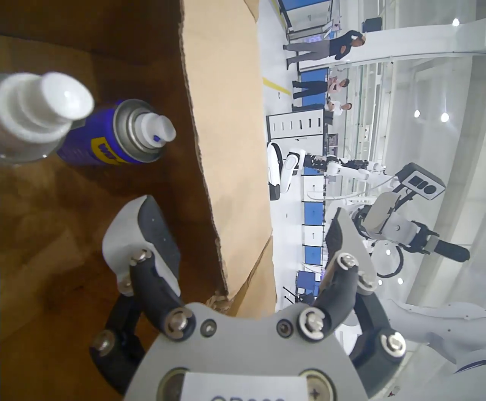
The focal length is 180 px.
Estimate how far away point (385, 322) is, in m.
0.07
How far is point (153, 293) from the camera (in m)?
0.07
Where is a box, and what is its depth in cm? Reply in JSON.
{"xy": [157, 52], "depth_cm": 17.7}
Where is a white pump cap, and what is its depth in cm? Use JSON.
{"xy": [154, 130], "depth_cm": 11.8}
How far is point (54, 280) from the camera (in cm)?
14.9
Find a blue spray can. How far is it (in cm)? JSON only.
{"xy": [123, 133], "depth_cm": 11.5}
